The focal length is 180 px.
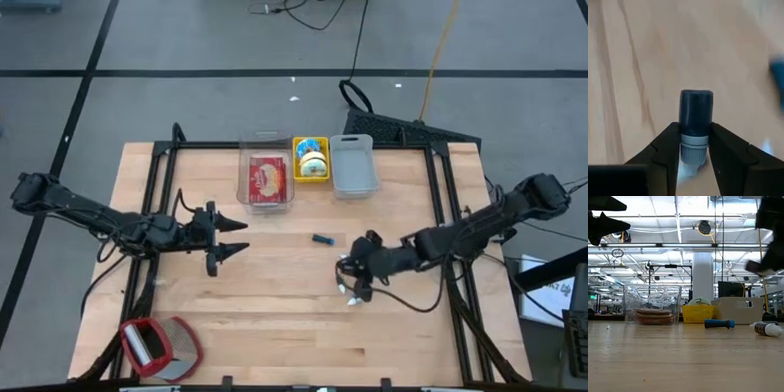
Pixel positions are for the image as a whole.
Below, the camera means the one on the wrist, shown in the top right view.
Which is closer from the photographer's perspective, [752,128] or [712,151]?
[712,151]

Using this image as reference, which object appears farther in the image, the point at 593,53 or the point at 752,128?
the point at 593,53

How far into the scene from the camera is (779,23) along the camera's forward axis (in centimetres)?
25.4

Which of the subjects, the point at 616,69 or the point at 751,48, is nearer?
the point at 751,48

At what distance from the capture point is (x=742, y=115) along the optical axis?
210mm

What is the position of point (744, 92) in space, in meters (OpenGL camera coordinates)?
(0.072, 0.006, -0.222)

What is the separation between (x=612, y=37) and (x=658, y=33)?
0.090 meters

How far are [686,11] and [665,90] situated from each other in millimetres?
153

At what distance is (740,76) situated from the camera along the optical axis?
0.761 ft

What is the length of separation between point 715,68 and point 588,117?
19.9 cm

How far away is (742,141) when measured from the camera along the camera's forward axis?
0.261 ft

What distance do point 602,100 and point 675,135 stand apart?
0.707 feet

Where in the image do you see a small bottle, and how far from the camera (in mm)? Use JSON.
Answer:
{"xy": [695, 116], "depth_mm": 93}

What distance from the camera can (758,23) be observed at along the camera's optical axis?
262 mm

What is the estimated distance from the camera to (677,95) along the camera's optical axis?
239 millimetres

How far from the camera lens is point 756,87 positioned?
0.726 ft

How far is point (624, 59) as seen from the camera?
286 mm

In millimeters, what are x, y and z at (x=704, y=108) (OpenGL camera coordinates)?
(9, -6, -93)
